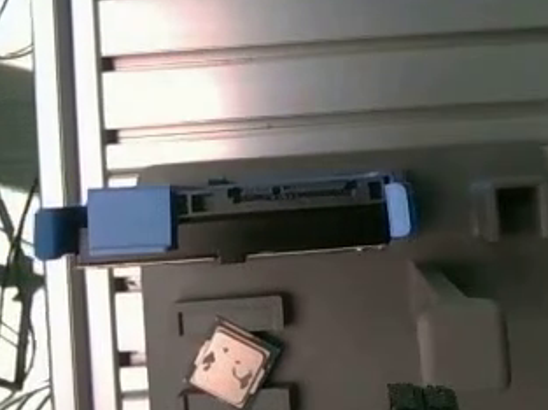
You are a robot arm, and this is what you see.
right or left: where does the grey fixture plate at (337, 311) have to go to get to the small square chip?

Left

Does the small square chip measure wider than 0.6 inches?

Yes

Seen in the photo, is the grey fixture plate at (337, 311) positioned left or right of the disk?

Right

Tell me whether the disk has to head closer to the camera or farther from the camera to reach the grey fixture plate at (337, 311).

Farther

quick one: in the image, would the grey fixture plate at (337, 311) go down or up to get to the disk?

Up

